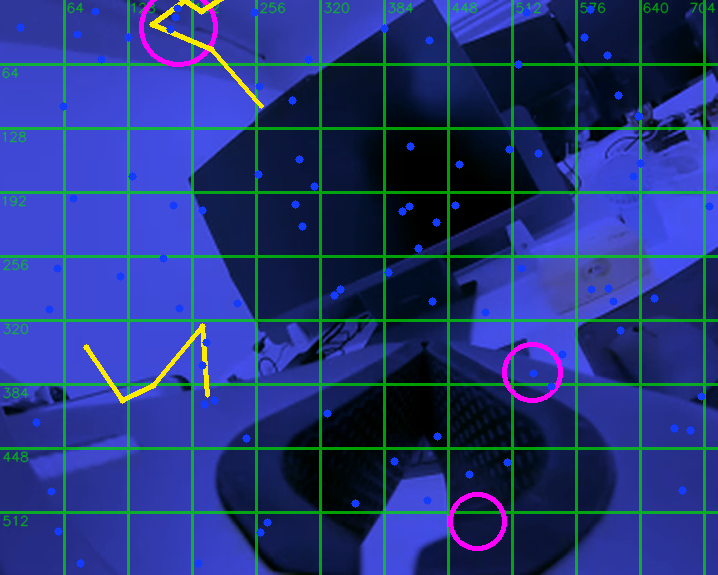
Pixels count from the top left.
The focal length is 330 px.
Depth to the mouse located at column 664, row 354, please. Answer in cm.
approx. 20.4 centimeters
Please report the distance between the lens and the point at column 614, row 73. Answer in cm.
approx. 53.6 centimeters
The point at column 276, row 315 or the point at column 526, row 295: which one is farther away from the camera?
the point at column 276, row 315
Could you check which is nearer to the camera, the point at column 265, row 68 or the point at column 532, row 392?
the point at column 532, row 392
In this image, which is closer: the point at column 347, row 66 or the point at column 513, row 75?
the point at column 347, row 66
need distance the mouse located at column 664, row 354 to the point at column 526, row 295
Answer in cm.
approx. 23.4 centimeters
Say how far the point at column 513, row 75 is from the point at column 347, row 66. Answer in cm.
approx. 55.5 centimeters
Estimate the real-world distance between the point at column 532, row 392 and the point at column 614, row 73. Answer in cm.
approx. 92.5 centimeters
